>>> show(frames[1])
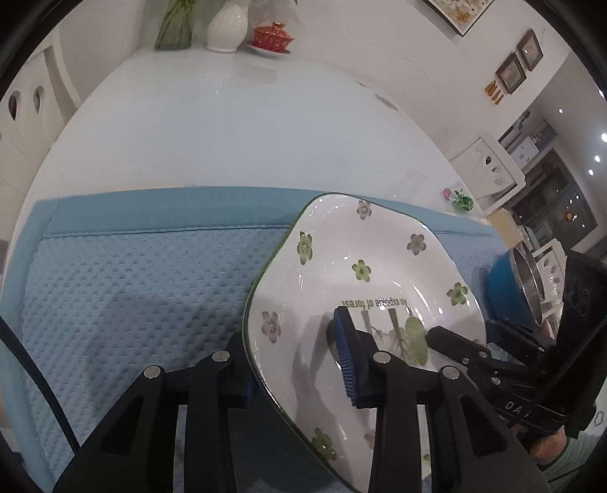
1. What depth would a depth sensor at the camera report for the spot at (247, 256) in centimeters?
13.4 cm
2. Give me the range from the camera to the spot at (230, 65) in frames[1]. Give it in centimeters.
31.8 cm
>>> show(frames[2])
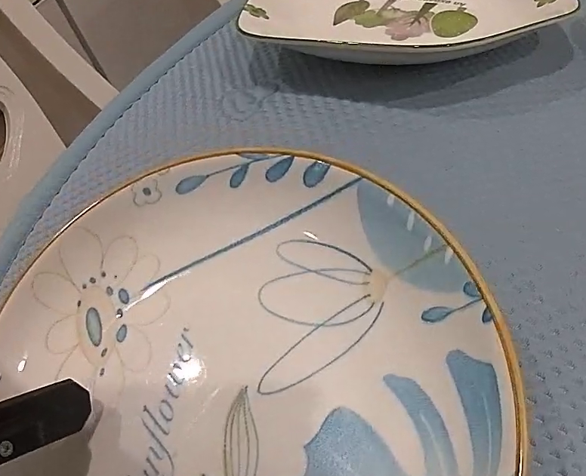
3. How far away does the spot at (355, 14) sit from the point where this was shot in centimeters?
27.3 cm
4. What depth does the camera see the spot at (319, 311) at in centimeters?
14.5 cm
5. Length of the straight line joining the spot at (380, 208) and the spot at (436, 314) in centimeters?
4.0 cm
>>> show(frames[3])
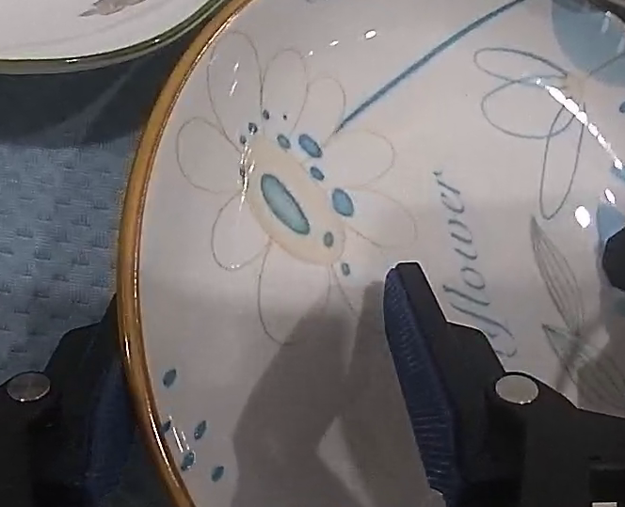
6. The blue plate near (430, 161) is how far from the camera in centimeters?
15.2 cm
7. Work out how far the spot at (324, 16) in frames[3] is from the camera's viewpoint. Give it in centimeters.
13.5 cm
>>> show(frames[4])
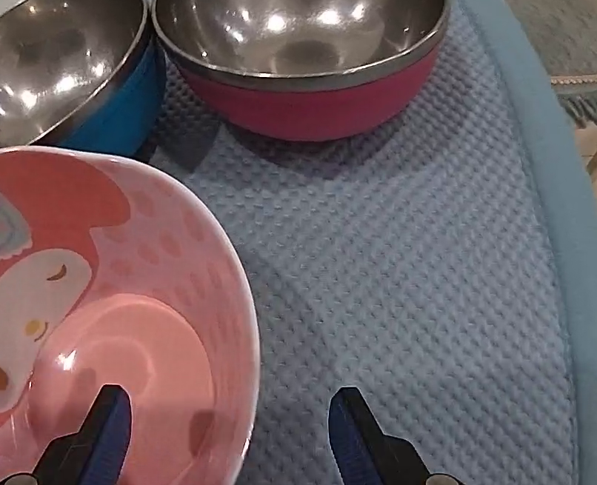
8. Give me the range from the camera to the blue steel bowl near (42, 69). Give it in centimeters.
19.4 cm
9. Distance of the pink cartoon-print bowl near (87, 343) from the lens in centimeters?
16.4 cm
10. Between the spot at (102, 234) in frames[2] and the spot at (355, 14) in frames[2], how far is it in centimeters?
20.0 cm
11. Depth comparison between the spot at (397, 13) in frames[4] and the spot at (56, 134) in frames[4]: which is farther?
the spot at (397, 13) in frames[4]
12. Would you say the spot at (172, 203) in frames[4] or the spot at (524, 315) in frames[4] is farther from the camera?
the spot at (524, 315) in frames[4]
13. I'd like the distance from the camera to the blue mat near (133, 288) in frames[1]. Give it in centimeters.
9.8 cm
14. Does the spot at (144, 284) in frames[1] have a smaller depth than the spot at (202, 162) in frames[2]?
yep
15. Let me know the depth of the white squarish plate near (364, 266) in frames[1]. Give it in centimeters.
15.7 cm
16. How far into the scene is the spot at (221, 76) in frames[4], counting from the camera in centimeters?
14.6 cm
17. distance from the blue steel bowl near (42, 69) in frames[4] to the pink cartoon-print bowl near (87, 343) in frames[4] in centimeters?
14.2 cm
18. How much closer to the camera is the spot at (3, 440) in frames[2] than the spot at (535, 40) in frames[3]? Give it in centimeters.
5.5 cm
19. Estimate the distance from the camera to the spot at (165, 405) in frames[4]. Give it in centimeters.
15.1 cm
